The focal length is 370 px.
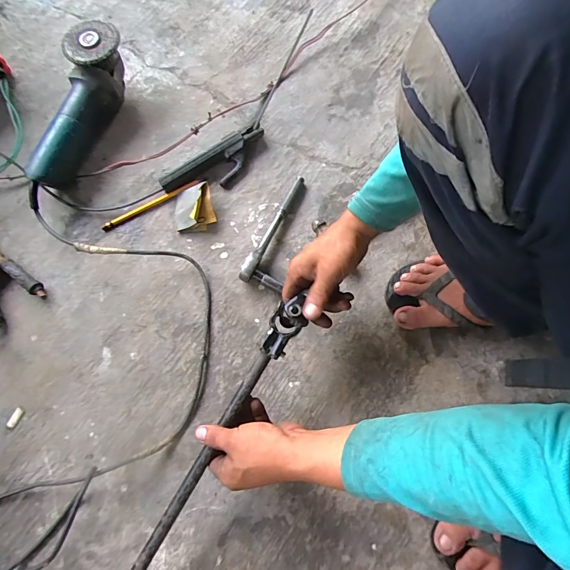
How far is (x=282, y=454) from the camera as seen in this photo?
0.366 m

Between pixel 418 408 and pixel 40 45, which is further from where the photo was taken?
pixel 40 45

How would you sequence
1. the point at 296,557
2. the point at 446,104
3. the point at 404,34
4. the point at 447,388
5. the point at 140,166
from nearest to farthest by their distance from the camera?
the point at 446,104 < the point at 296,557 < the point at 447,388 < the point at 140,166 < the point at 404,34

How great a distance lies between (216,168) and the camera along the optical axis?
607 mm

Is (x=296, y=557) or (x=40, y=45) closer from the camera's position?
(x=296, y=557)

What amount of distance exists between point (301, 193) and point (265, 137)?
125 mm

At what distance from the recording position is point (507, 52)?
170mm

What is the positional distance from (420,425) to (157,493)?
1.192ft

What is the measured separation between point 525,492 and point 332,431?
17.2 cm

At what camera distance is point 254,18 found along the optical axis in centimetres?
71.9

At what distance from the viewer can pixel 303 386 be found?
0.518 m

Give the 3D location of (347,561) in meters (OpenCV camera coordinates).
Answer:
(0.079, 0.346, 0.458)

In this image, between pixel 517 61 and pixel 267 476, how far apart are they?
1.267 ft

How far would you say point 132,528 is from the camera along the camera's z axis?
472 millimetres

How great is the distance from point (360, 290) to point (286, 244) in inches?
5.32

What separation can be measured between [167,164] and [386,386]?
19.67 inches

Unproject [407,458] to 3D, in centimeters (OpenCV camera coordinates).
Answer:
(10.3, 14.6, 30.7)

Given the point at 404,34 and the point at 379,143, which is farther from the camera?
the point at 404,34

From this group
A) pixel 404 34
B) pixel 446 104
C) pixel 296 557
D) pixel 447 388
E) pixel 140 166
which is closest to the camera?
pixel 446 104

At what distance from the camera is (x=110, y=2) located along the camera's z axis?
2.326 ft

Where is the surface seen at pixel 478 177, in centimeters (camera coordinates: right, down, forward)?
(11.6, -6.4, 21.9)

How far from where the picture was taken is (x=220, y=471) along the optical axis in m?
0.403

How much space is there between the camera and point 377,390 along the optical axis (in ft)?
1.683
